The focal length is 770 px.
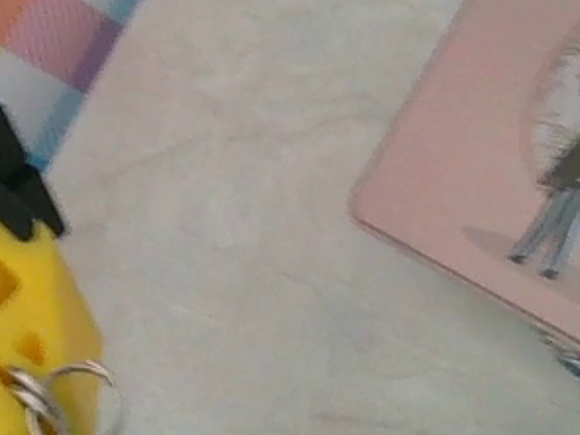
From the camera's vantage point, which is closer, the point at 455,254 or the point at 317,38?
the point at 455,254

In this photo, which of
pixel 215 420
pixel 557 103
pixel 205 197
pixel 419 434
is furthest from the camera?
pixel 205 197

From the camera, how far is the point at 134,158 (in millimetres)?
680

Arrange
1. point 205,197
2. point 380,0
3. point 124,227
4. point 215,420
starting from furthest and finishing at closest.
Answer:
1. point 124,227
2. point 205,197
3. point 380,0
4. point 215,420

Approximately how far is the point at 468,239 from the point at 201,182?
0.29 metres

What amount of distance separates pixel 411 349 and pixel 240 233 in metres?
0.17

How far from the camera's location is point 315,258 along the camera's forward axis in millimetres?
523

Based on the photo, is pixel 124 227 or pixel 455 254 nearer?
pixel 455 254

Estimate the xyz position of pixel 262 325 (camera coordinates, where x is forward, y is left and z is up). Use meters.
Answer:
(0.530, 0.020, -0.073)

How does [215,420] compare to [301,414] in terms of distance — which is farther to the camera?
[215,420]

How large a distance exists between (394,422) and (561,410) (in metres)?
0.09

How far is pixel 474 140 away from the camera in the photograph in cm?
38.0

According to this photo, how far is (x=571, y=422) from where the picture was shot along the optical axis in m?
0.40

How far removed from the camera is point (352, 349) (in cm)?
48.3

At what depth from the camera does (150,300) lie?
1.986 feet

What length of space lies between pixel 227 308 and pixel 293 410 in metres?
0.10

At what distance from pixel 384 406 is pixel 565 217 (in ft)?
0.55

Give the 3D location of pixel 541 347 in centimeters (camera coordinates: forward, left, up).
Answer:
(42.0, -12.4, -6.5)

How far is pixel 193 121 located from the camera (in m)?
0.65

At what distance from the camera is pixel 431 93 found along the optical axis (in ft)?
1.32

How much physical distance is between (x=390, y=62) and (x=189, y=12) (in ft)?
0.79

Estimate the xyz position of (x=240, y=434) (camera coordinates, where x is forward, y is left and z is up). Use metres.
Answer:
(0.510, 0.033, -0.141)

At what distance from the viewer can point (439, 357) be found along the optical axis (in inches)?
17.67
